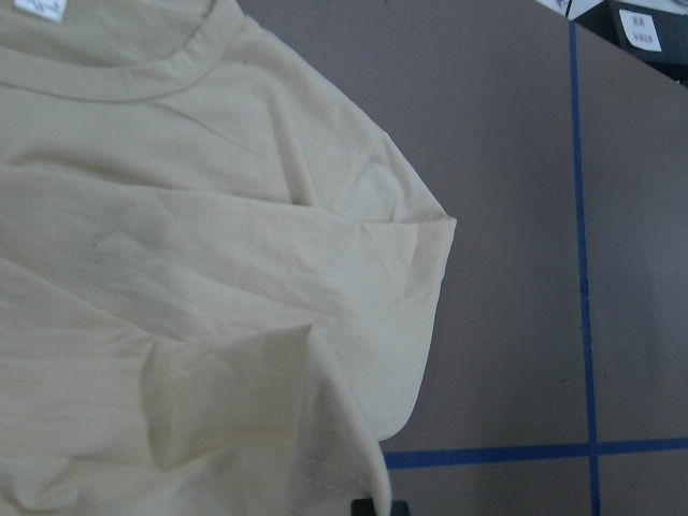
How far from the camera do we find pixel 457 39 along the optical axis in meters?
0.40

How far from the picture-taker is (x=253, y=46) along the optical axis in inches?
11.89

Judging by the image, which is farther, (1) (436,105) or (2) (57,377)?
(1) (436,105)

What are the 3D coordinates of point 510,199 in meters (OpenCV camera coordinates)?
(0.131, -0.049, 0.396)

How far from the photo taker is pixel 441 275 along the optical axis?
1.090 feet

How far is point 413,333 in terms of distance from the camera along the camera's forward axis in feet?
1.03

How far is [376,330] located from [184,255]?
0.398 ft

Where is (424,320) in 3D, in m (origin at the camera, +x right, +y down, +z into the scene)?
(0.051, 0.038, 0.319)

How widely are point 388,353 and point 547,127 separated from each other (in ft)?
0.87

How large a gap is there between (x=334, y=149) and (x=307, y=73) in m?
0.05

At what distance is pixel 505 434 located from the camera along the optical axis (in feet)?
1.15

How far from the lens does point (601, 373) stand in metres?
0.41

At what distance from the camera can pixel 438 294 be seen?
32.9 centimetres

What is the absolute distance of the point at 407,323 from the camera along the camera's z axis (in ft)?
1.03

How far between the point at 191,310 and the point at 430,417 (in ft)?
0.55

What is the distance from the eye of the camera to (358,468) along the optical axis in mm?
166

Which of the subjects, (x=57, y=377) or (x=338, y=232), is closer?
(x=57, y=377)

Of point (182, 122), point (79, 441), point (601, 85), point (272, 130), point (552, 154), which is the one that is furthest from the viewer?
point (601, 85)

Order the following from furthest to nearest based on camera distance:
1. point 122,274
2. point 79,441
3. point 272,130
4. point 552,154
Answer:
point 552,154, point 272,130, point 122,274, point 79,441

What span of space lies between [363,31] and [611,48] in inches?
12.37

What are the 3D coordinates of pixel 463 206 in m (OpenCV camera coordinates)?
(0.088, -0.040, 0.369)

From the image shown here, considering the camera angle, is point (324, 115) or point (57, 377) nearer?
point (57, 377)

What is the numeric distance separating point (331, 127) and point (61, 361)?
0.20 metres
